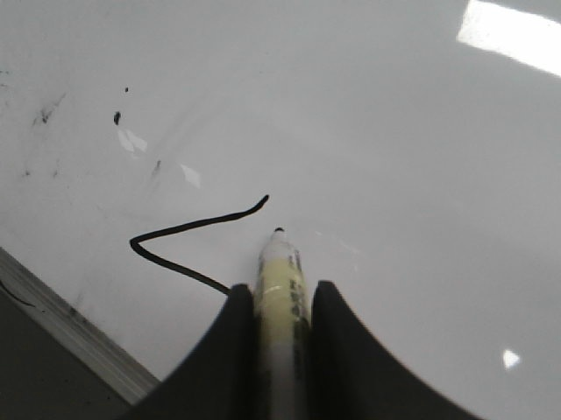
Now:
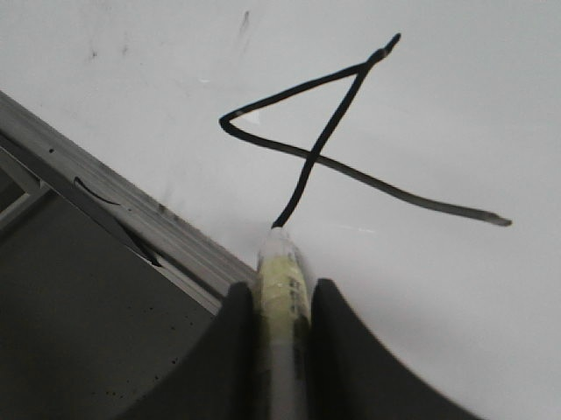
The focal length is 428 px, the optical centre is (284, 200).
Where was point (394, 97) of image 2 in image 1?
[265, 239]
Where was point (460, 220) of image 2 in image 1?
hidden
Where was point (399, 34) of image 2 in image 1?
[267, 195]
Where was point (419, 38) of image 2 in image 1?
[282, 198]
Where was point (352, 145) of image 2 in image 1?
[233, 272]
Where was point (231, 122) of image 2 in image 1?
[140, 243]
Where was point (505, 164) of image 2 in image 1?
hidden
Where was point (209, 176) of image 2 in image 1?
[117, 286]
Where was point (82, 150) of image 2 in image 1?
[7, 253]
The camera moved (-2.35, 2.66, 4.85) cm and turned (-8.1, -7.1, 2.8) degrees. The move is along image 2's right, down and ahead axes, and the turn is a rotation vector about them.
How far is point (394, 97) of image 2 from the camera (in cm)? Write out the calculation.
In image 1: (265, 239)
Lens distortion: small
Corrected for the turn = (265, 239) rotated by (8.1, 7.1, -2.8) degrees = (319, 178)
Disparity in y = 178 - 97 = 81 px
Pixels from centre = 178 - 200 = -22 px
Depth = (focal length * move down - pixels from centre * move ahead) / disparity = (428 * 2.66 - (-22) * 4.85) / 81 = (1138.48 - (-106.7)) / 81 = 1245.18 / 81 = 15.4 cm
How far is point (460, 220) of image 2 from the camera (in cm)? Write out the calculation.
In image 1: hidden, so can't triangulate
Depth: about 15.3 cm
